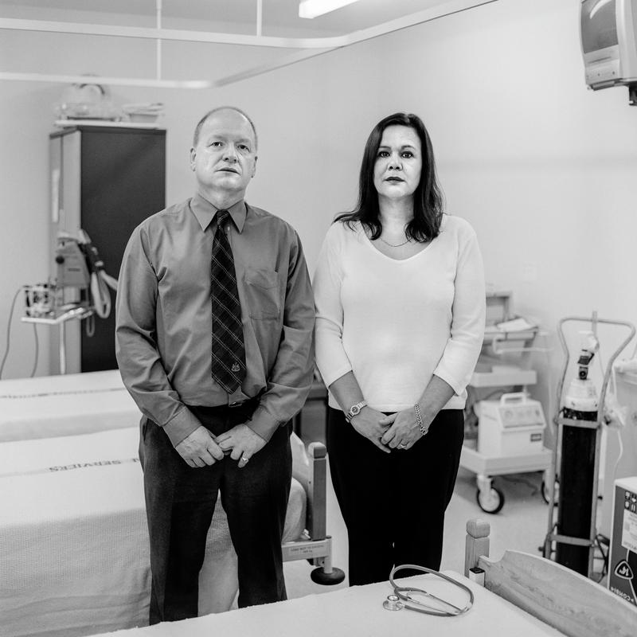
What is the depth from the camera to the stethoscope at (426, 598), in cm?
155.4
